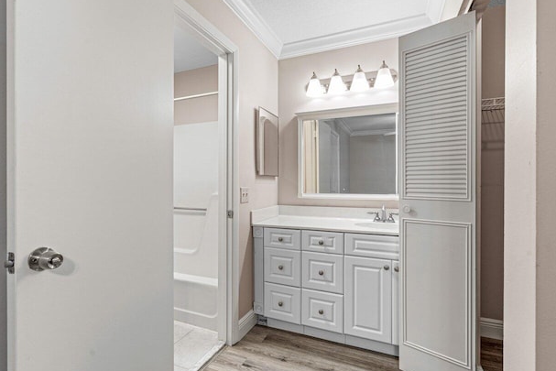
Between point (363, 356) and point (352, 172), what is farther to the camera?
point (352, 172)

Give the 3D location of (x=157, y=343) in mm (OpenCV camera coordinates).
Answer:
(-540, 707, 1237)

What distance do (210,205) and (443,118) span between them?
206 centimetres

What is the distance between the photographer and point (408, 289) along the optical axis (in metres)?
1.69

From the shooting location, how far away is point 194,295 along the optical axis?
2313 mm

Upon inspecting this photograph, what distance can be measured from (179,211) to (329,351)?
6.23 feet

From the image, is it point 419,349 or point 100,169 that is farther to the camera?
point 419,349

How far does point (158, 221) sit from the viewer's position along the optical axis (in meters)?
1.25

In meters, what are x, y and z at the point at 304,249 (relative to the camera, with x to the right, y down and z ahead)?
(0.20, 0.48, 2.09)

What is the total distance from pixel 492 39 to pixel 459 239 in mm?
1643

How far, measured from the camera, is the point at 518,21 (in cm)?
81

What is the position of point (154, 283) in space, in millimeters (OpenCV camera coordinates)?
(-550, 435, 1231)

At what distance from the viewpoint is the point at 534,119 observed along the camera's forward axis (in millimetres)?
730

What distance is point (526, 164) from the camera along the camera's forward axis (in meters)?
0.77

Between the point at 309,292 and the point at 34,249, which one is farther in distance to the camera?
the point at 309,292

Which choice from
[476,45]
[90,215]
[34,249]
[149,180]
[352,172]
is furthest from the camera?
[352,172]

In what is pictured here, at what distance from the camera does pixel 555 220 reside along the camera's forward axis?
0.70m

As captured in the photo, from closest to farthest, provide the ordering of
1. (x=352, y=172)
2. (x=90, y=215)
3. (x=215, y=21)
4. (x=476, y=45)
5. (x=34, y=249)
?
1. (x=34, y=249)
2. (x=90, y=215)
3. (x=476, y=45)
4. (x=215, y=21)
5. (x=352, y=172)

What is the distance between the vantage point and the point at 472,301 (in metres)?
1.48

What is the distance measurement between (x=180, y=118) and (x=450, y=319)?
283cm

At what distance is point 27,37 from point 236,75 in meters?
1.36

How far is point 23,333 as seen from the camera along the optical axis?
769mm

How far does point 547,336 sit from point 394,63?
2.19 metres
